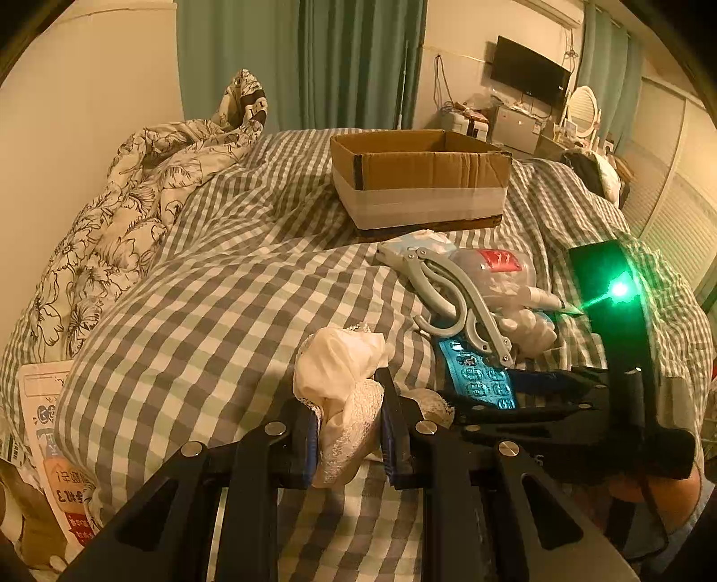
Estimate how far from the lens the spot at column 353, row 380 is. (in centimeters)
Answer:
9.6
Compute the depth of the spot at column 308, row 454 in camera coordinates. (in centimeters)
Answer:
7.1
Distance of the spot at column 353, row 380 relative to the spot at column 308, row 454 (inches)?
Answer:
1.3
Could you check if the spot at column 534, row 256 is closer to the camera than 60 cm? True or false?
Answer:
true
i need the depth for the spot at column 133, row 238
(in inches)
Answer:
11.5
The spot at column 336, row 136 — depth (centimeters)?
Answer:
38.3
